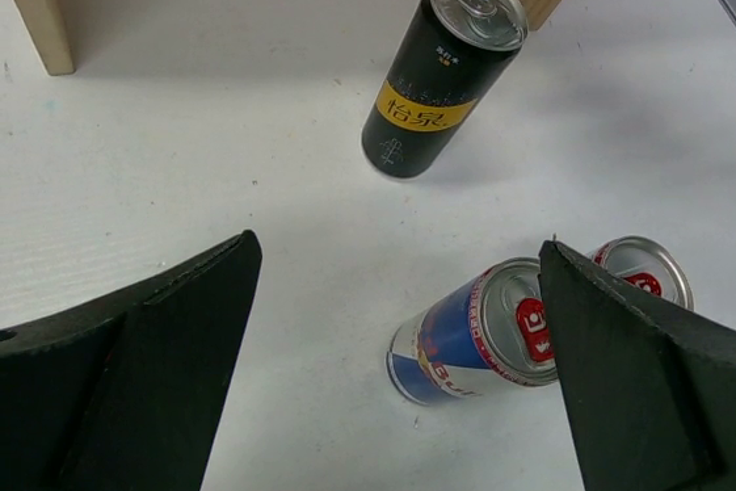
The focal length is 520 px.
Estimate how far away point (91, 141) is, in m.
0.310
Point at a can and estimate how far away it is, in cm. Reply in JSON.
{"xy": [467, 30], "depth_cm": 25.1}
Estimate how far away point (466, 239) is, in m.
0.369
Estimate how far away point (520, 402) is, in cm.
33.1
